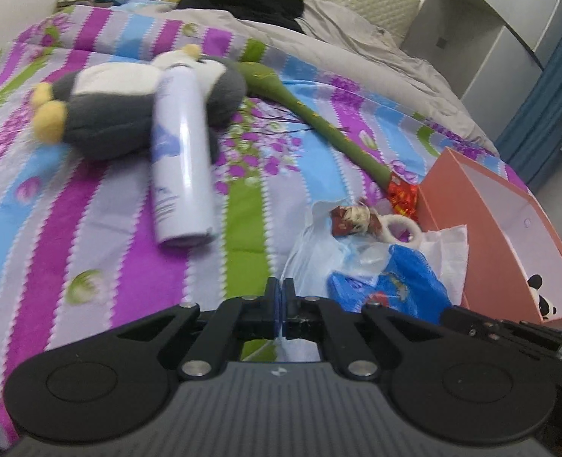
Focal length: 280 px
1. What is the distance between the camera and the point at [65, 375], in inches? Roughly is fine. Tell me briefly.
Measured from the camera, the point at [65, 375] is 2 in away.
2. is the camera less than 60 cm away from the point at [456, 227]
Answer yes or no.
yes
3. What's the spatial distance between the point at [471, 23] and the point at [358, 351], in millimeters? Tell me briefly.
The point at [471, 23] and the point at [358, 351] are 2480 mm apart.
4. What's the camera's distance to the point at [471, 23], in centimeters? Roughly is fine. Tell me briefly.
Looking through the camera, the point at [471, 23] is about 133 cm away.
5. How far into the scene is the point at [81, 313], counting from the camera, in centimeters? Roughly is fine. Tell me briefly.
The depth of the point at [81, 313] is 19 cm.
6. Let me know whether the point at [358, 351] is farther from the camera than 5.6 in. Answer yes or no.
no
